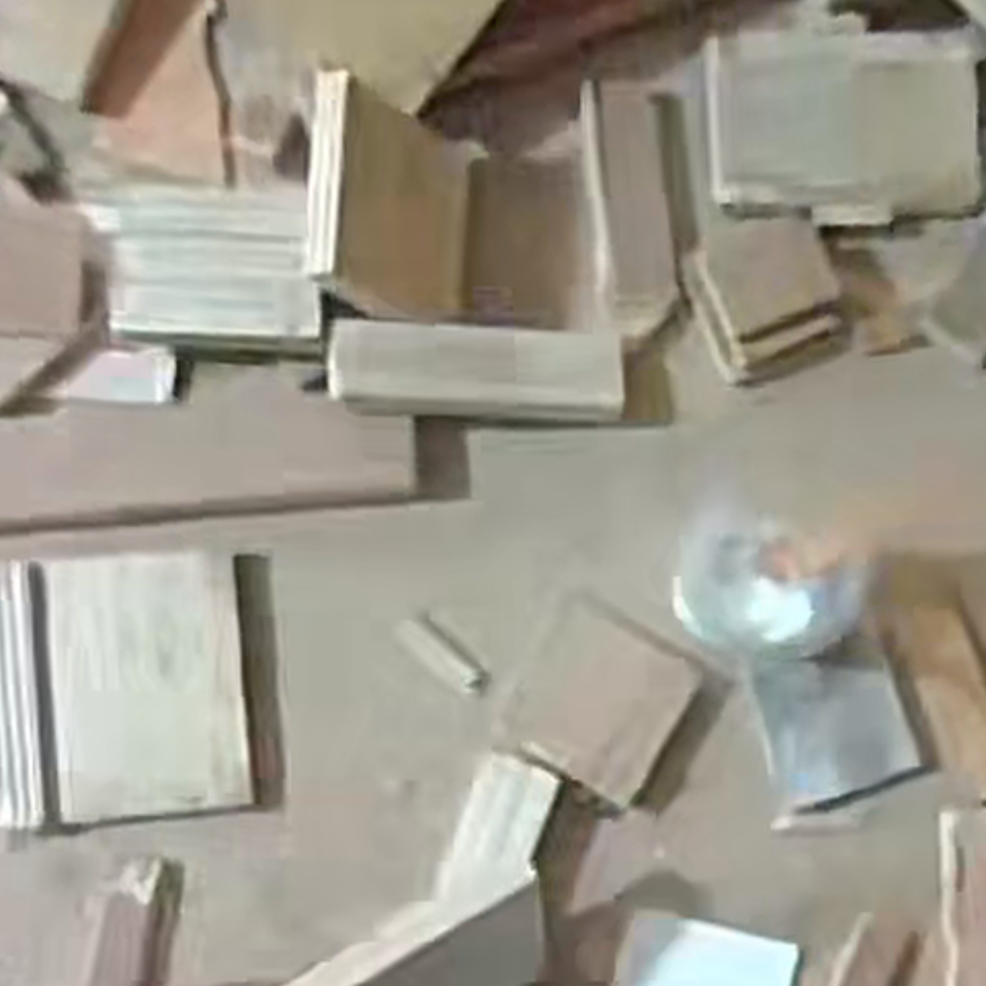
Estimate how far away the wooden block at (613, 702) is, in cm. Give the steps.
Endpoints: (643, 625), (556, 776)
True span: about 7.2 cm
Span in pixels = sqrt((643 - 556)^2 + (776 - 625)^2) = 174 px
Focal length: about 1530 px
Depth = focal length * true span / span in pixels = 1530 * 7.2 / 174 = 63.3 cm
